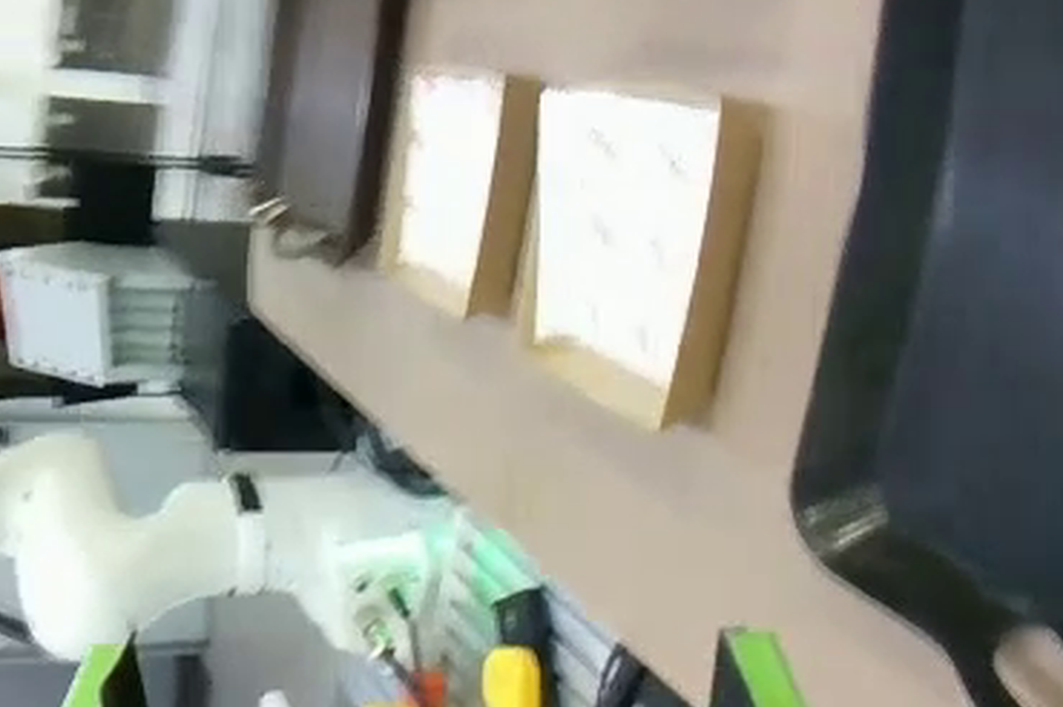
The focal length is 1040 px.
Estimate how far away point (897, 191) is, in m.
0.33
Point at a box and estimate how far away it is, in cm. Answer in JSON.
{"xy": [636, 242], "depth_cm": 50.3}
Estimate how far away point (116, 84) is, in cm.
399.0
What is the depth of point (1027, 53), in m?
0.29
